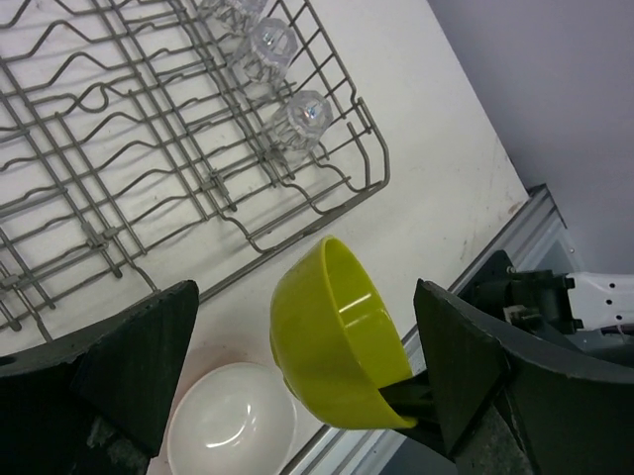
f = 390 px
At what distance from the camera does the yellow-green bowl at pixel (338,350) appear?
Estimated at 16.9 cm.
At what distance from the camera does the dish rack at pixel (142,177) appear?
Estimated at 34.9 cm.
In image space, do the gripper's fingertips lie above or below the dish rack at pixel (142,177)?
The gripper's fingertips appear below the dish rack at pixel (142,177) in the camera image.
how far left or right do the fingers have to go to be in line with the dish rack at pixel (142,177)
That's 15.5 cm to the left.
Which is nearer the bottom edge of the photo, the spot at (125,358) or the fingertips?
The spot at (125,358) is nearer the bottom of the photo than the fingertips.
